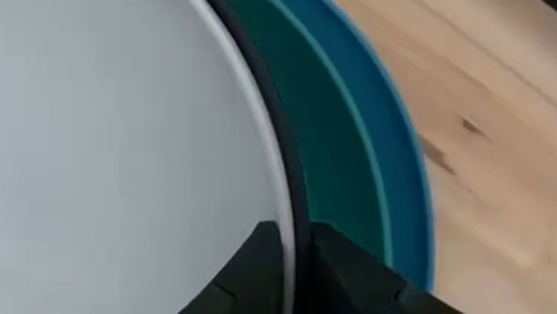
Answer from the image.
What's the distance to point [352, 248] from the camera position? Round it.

Roughly 9cm from the viewpoint.

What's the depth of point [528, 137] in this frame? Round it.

Somewhere near 21cm.

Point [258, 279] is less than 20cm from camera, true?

yes

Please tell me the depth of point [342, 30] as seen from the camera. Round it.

Roughly 20cm.

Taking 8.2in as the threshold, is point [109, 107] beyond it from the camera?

no

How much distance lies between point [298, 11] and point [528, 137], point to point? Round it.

roughly 11cm

